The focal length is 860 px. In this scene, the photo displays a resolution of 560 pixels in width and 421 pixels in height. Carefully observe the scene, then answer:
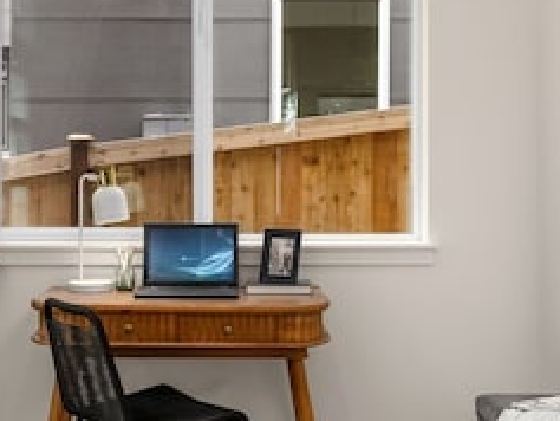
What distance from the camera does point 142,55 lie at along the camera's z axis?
3.48 meters

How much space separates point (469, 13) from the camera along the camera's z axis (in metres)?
3.42

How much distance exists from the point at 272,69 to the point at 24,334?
146 centimetres

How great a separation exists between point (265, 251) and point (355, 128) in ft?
2.22

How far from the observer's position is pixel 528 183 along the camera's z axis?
137 inches

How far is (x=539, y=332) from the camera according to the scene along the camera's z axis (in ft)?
11.5

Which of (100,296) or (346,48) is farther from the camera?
(346,48)

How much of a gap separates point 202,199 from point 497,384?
137 centimetres

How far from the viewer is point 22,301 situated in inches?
130

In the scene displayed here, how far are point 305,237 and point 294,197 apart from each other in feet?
0.59

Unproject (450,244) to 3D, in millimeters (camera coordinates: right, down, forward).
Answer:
(659, 129, 3466)

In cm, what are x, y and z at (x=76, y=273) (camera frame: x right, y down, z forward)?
(-80, 24, 332)

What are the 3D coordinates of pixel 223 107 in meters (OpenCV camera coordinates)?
(-0.24, -0.43, 3.52)

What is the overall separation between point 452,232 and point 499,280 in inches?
10.2

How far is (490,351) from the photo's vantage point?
11.4 feet

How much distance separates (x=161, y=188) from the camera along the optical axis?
3.51 m

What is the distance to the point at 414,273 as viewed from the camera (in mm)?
3455

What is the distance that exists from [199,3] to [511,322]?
1.78 m

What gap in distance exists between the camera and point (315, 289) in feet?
10.3
